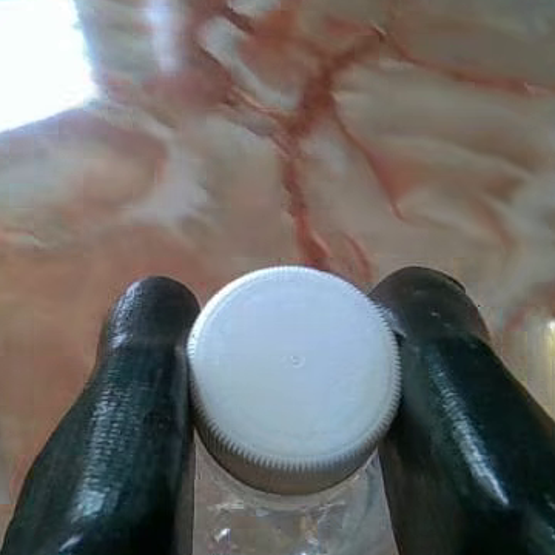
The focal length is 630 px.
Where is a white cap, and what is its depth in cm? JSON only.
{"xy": [290, 350], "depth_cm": 8.1}
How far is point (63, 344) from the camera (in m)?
0.234
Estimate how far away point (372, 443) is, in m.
0.075
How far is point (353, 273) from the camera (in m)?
0.245
